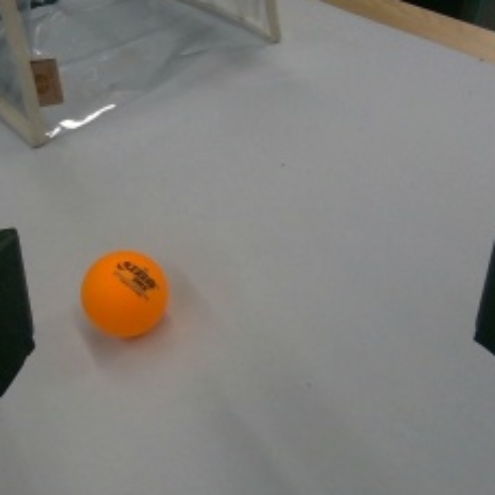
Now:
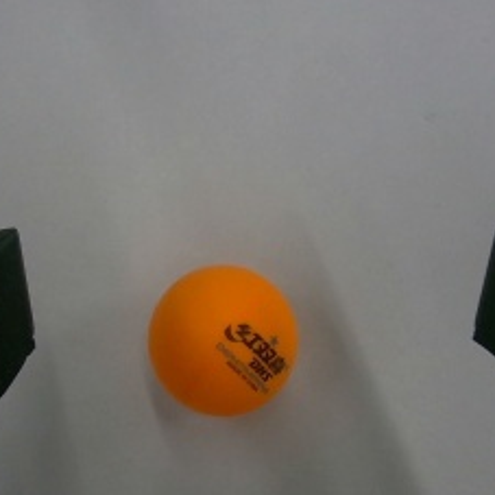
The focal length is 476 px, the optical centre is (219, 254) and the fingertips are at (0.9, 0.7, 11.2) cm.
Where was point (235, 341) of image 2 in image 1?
[124, 269]
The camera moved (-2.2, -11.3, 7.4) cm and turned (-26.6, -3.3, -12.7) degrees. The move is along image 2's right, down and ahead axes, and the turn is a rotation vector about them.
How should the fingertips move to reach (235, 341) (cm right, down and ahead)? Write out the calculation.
Same point in image 1: (124, 269)
Lens distortion: small
With the camera's turn undone = (124, 269) rotated by (26.6, 3.3, 12.7) degrees = (169, 15)
Parallax in y = 15 - 341 = -326 px
Pixels from centre = 15 - 254 = -239 px
Depth = (focal length * move down - pixels from centre * move ahead) / parallax = (476 * (-11.3) - (-239) * 7.4) / (-326) = (-5378.8 - (-1768.6)) / (-326) = -3610.2 / (-326) = 11.1 cm
Right of the camera = (x - centre x) * depth / focal length = (235 - 219) * 11.1 / 476 = 0.4 cm
Down from the camera = (y - centre y) * depth / focal length = (341 - 254) * 11.1 / 476 = 2.0 cm
Offset = (right, down, depth) - fingertips = (0.4, 2.0, 11.1) - (0.9, 0.7, 11.2) = (-0.5, 1.3, -0.1) cm
Would the fingertips close on that exact spot? maybe
